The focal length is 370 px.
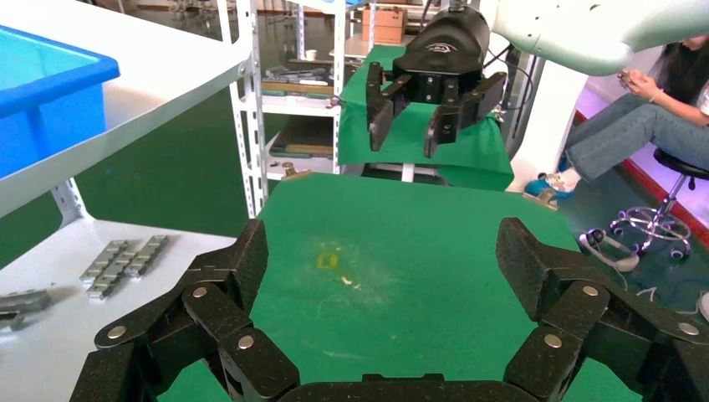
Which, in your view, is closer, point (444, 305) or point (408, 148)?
point (444, 305)

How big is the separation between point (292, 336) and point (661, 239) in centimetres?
267.8

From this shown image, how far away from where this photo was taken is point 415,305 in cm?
53.3

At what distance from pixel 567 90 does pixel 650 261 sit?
112.0 centimetres

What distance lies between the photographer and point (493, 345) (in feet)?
1.59

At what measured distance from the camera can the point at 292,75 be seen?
1.87m

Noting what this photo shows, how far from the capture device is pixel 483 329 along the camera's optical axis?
0.51 m

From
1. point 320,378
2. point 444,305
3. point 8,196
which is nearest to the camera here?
point 8,196

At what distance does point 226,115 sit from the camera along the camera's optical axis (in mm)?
3341

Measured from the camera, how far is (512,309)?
1.770ft

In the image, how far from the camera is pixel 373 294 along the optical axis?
1.791ft

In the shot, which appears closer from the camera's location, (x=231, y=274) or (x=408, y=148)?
(x=231, y=274)

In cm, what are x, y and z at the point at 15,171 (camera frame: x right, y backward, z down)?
(-23.7, -25.2, -2.4)

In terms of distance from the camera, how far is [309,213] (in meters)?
0.70

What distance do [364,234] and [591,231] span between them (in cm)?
210.8

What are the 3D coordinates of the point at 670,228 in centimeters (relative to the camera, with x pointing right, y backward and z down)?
(200.5, -229.5, 14.5)

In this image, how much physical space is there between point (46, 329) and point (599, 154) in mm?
2212

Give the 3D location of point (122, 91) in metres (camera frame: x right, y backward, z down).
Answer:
(-0.286, -0.443, -0.140)

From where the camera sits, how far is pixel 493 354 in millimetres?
474

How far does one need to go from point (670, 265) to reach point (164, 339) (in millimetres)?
2720

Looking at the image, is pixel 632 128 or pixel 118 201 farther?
pixel 118 201

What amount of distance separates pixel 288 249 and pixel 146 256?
1.092 ft

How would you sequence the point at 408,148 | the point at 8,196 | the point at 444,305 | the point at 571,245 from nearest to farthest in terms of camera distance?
the point at 8,196
the point at 444,305
the point at 571,245
the point at 408,148
